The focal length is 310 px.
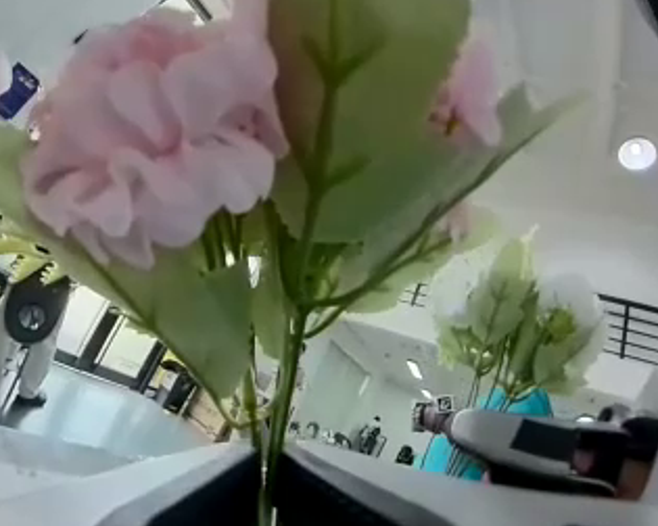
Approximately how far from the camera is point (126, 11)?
2336mm

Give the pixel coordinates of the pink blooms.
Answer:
(157, 138)

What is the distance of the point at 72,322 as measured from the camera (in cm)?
253.6

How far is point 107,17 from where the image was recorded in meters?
2.191

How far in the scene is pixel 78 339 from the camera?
259.7cm

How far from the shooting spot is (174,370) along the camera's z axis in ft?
11.766

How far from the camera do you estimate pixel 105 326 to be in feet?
9.342

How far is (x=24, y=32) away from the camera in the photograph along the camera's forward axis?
1.562m

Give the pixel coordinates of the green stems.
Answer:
(266, 485)
